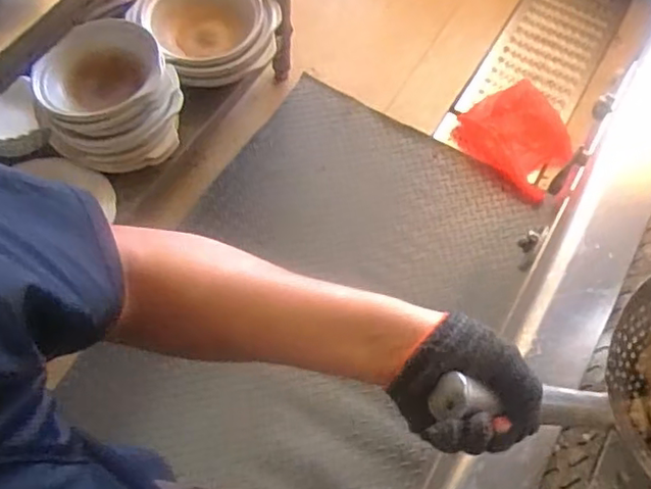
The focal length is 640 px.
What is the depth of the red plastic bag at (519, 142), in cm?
168.9
